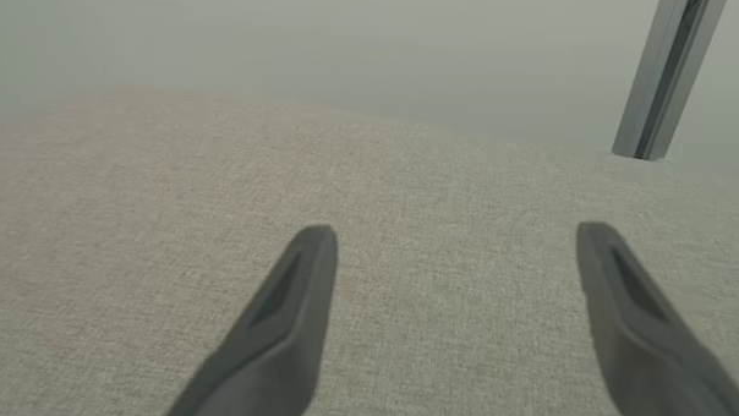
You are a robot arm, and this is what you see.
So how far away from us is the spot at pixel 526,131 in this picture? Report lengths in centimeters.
73.0

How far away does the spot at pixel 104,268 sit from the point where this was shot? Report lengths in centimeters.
28.4

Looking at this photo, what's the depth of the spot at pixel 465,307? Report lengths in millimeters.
267

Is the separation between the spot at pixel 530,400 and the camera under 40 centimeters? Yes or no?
yes

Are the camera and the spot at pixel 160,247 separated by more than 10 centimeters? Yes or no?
yes

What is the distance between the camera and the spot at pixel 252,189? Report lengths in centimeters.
34.6

